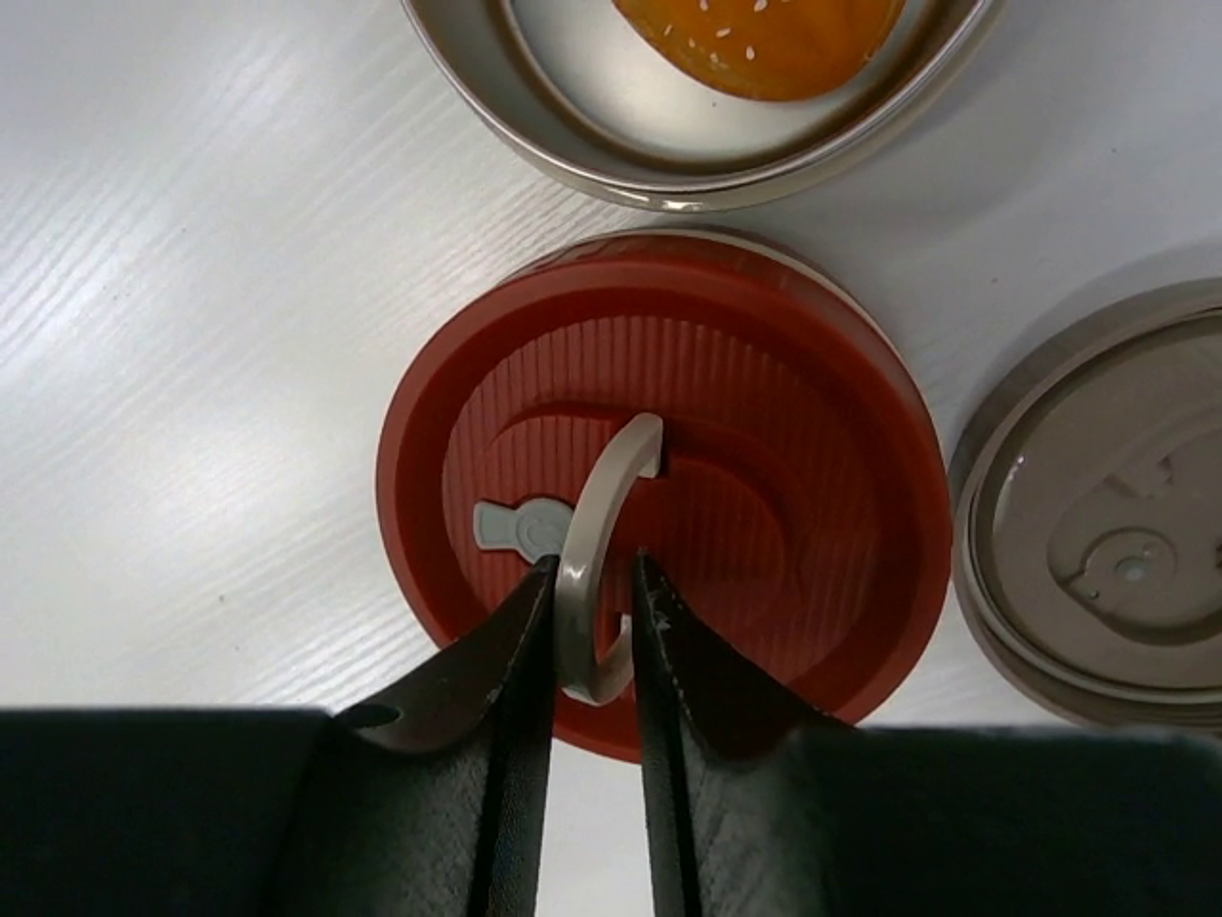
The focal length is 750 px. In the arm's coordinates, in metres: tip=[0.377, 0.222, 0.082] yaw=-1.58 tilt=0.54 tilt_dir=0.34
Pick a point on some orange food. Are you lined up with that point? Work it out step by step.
Orange food: pixel (753, 48)
Where the gripper would land: (592, 566)
Offset right in the picture ~ 0.024 m
Offset up in the picture ~ 0.094 m
Picture right, in the arm's axes = (cos(yaw), sin(yaw)) = (cos(-1.58), sin(-1.58)) = (-0.009, -1.000)
Picture up, in the arm's axes = (-sin(yaw), cos(yaw)) = (1.000, -0.009)
Move = offset right * picture right + offset up * picture up = 0.024 * (-0.009, -1.000) + 0.094 * (1.000, -0.009) = (0.094, -0.025) m
Target = tip + move = (0.377, 0.222) + (0.094, -0.025) = (0.471, 0.197) m
Distance to move = sqrt(0.094**2 + (-0.025)**2) = 0.097 m
Lined up (within 0.02 m)? 0.097 >= 0.02, so no
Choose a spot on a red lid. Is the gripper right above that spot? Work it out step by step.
Red lid: pixel (795, 514)
Where the gripper would land: (592, 566)
Offset right in the picture ~ 0.038 m
Offset up in the picture ~ 0.013 m
Picture right, in the arm's axes = (cos(yaw), sin(yaw)) = (cos(-1.58), sin(-1.58)) = (-0.009, -1.000)
Picture up, in the arm's axes = (-sin(yaw), cos(yaw)) = (1.000, -0.009)
Move = offset right * picture right + offset up * picture up = 0.038 * (-0.009, -1.000) + 0.013 * (1.000, -0.009) = (0.013, -0.038) m
Target = tip + move = (0.377, 0.222) + (0.013, -0.038) = (0.390, 0.184) m
Distance to move = sqrt(0.013**2 + (-0.038)**2) = 0.040 m
Lined up (within 0.02 m)? 0.040 >= 0.02, so no
